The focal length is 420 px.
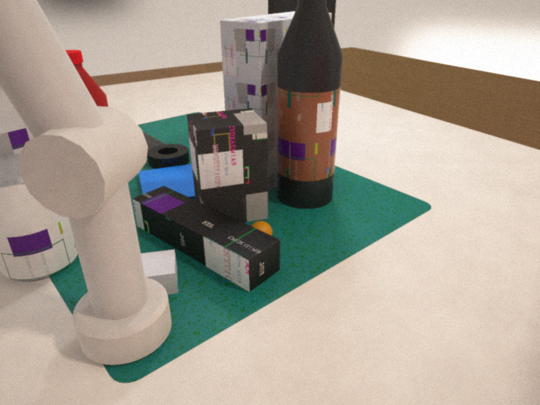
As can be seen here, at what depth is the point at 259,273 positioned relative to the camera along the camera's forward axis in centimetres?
40.6

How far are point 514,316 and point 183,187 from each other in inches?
16.32

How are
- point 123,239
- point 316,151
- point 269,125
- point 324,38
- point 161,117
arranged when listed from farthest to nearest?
point 161,117, point 269,125, point 316,151, point 324,38, point 123,239

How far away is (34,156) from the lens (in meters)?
0.253

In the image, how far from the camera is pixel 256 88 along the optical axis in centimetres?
51.6

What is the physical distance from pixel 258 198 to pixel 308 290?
145mm

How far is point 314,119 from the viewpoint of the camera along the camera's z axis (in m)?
0.491

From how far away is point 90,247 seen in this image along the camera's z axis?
291mm

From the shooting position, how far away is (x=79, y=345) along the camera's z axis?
0.346 meters

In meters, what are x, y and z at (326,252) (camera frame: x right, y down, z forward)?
(0.062, 0.054, 0.461)

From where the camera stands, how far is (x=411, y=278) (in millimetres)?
421

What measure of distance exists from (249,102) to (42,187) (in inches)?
12.37

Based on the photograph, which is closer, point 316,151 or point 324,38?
point 324,38

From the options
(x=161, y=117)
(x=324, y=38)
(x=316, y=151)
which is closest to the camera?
(x=324, y=38)

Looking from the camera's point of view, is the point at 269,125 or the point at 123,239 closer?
the point at 123,239

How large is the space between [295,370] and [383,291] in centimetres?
12.8

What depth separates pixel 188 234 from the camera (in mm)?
438

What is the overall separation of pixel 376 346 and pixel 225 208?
0.775ft

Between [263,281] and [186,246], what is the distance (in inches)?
3.72

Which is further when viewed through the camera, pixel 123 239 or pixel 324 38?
pixel 324 38

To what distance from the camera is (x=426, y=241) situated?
1.574 ft

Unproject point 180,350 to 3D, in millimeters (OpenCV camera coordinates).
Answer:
(-72, 120, 341)

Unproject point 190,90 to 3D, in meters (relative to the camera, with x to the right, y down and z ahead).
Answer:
(-0.210, -0.296, 1.115)
